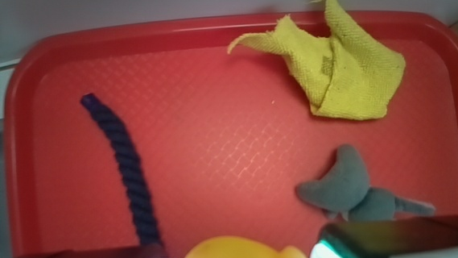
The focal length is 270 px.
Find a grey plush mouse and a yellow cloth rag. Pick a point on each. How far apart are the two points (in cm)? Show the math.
Grey plush mouse: pixel (344, 192), depth ≈ 19.1 cm
Yellow cloth rag: pixel (349, 75), depth ≈ 20.7 cm
Offset in the image plane ≈ 9.2 cm
Depth offset = 20.7 − 19.1 = 1.6 cm
Straight-line distance = √(offset in the image plane² + depth offset²) = √(9.2² + 1.6²) = 9.3 cm
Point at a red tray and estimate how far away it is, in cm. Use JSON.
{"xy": [226, 134], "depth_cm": 22.7}
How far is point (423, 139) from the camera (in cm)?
22.8
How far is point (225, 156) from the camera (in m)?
0.226
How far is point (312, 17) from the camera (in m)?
0.216
